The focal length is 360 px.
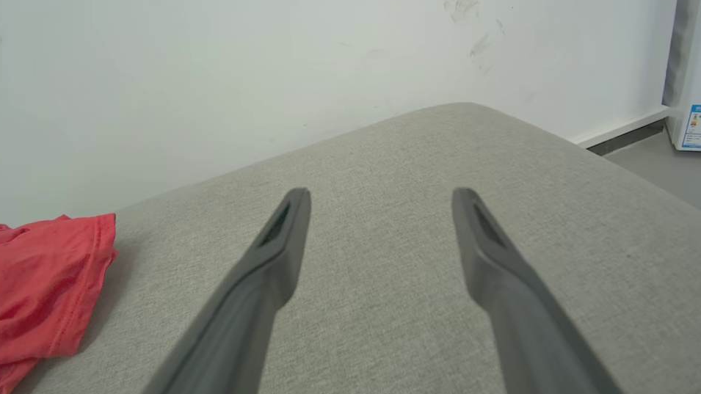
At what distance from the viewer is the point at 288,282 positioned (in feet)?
0.288

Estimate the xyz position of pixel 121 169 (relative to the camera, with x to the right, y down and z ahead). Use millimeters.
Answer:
(-390, -47, 634)

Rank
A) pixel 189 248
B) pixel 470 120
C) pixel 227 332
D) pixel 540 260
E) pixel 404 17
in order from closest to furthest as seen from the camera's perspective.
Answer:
pixel 227 332
pixel 540 260
pixel 189 248
pixel 470 120
pixel 404 17

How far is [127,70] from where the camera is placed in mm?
568

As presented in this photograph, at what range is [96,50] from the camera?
21.60 inches

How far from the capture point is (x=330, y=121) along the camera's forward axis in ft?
2.187

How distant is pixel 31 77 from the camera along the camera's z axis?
549mm

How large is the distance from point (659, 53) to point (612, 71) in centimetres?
13.6

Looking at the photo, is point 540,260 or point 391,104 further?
point 391,104

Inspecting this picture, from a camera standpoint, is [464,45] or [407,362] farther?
[464,45]

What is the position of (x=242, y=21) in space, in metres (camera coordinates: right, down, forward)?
(-0.170, -0.279, 0.566)

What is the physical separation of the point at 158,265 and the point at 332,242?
16.4 cm

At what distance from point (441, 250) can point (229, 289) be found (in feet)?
0.701

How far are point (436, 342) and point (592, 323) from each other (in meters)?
0.092

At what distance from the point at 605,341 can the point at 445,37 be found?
1.912ft

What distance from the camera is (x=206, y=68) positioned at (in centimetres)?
58.7

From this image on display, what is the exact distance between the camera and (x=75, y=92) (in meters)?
0.569

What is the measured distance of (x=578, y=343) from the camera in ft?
0.201

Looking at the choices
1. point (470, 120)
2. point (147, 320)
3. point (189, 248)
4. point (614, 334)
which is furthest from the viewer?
point (470, 120)

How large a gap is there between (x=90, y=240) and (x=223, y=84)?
35.8 cm

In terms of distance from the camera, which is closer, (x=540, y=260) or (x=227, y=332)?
(x=227, y=332)

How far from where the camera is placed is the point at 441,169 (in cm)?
35.7

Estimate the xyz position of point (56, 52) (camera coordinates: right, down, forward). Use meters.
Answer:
(-0.437, -0.216, 0.541)
